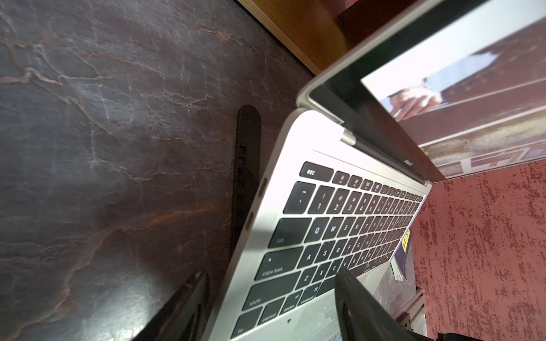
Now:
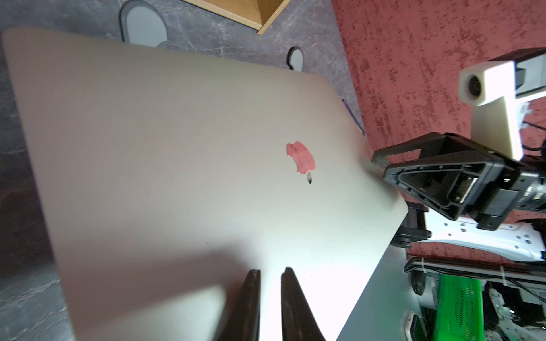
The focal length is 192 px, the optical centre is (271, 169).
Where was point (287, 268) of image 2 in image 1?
moved
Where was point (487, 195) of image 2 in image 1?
out of view
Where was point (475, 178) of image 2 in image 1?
out of view
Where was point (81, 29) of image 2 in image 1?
[233, 70]
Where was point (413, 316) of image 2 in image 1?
out of view
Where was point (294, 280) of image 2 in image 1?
moved
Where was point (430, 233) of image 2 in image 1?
out of view
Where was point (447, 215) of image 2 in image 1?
out of view
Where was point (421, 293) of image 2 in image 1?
out of view
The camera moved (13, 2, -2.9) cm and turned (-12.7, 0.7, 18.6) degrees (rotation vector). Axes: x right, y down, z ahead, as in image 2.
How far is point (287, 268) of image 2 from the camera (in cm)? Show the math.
Match in image 1: it moved, so can't triangulate
Depth by eye ~ 9.1 cm
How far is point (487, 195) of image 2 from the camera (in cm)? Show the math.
Match in image 1: out of view, so can't triangulate
Depth by eye ~ 18.2 cm
